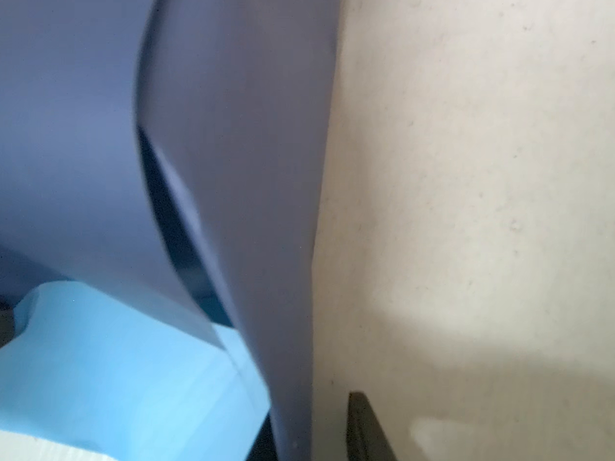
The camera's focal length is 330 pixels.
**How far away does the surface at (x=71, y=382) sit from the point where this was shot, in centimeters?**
12 cm

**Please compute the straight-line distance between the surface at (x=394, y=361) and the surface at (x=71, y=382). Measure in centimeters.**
11 cm

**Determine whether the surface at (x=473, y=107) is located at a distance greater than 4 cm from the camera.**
yes

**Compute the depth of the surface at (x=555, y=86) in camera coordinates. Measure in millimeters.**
97 mm

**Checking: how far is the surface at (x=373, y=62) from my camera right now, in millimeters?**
118 mm

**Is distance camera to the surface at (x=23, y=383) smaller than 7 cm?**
no

